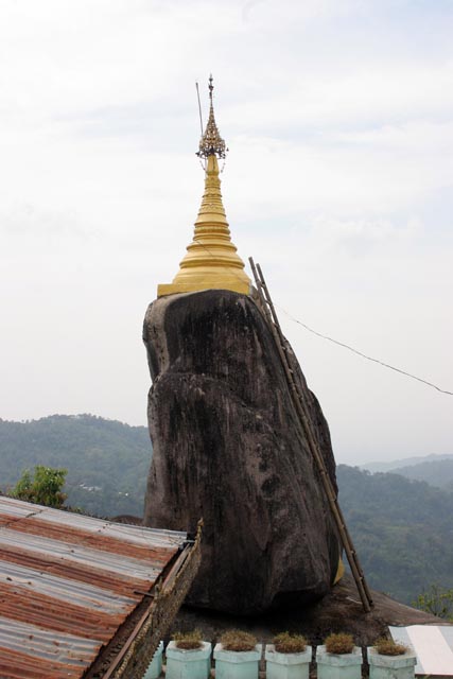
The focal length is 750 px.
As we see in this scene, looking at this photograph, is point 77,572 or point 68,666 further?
point 77,572

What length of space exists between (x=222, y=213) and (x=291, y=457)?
5.96 meters

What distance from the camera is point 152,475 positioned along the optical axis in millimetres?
14297

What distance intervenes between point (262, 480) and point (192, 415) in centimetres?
175

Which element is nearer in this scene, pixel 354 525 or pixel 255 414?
pixel 255 414

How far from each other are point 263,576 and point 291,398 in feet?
11.7

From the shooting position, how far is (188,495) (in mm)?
13547

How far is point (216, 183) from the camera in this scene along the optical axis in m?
17.1

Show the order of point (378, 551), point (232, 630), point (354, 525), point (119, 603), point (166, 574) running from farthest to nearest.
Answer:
1. point (354, 525)
2. point (378, 551)
3. point (232, 630)
4. point (166, 574)
5. point (119, 603)

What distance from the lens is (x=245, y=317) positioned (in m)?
14.2

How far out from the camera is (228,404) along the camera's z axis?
13680 mm

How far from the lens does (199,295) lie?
14.5 metres

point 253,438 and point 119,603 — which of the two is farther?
point 253,438

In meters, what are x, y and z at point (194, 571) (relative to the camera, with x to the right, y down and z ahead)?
(-0.36, 2.61, 8.41)

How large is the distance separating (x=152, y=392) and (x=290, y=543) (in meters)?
3.85

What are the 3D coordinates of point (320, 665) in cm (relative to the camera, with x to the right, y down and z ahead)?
(142, 489, 1120)

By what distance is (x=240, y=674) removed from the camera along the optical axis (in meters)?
10.9

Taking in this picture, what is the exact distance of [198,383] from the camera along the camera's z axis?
1387 cm

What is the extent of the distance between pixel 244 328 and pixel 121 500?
56917mm

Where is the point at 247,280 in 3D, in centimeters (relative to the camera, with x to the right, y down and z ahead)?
(45, -124, 1578)

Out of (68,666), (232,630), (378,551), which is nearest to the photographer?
(68,666)

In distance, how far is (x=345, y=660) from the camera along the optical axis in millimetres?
11062

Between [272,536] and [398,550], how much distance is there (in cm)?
5088
